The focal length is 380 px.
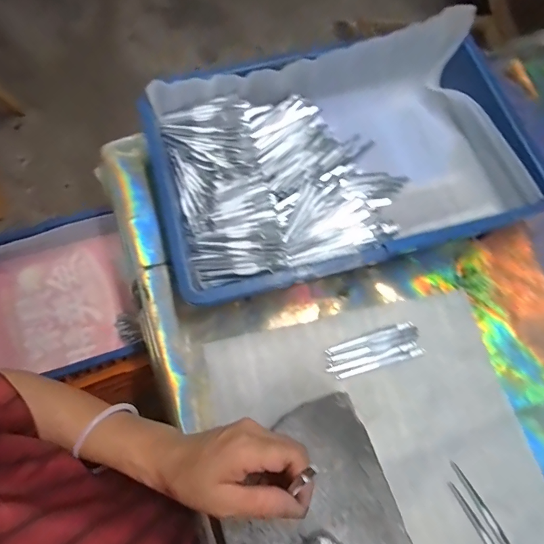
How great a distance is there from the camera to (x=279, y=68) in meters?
0.487

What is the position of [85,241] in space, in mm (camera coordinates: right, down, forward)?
(-377, -60, 760)

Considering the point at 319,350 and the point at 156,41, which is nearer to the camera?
the point at 319,350

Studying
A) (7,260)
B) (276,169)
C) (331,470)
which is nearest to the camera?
(331,470)

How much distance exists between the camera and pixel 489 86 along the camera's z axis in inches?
20.18

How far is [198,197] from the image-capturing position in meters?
0.440

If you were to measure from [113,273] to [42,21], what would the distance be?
118.8 centimetres

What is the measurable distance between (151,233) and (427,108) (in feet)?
1.342

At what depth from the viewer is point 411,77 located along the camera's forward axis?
53.1cm

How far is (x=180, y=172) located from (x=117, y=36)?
1249 millimetres

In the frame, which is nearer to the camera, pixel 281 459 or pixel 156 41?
pixel 281 459

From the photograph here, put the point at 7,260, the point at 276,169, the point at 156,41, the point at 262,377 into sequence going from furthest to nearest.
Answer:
the point at 156,41, the point at 7,260, the point at 276,169, the point at 262,377

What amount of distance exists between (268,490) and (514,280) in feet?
1.282

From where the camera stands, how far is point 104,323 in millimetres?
715

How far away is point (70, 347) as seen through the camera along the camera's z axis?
0.691 m

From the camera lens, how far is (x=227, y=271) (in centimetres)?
42.0

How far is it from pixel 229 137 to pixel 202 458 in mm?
357

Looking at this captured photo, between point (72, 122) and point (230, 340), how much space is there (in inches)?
46.24

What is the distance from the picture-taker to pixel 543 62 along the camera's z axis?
1.959 ft

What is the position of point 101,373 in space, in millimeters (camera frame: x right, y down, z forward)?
(-318, 189, 690)

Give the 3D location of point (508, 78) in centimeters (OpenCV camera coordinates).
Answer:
(35.8, -29.2, 59.2)

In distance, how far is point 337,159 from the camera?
1.613 ft
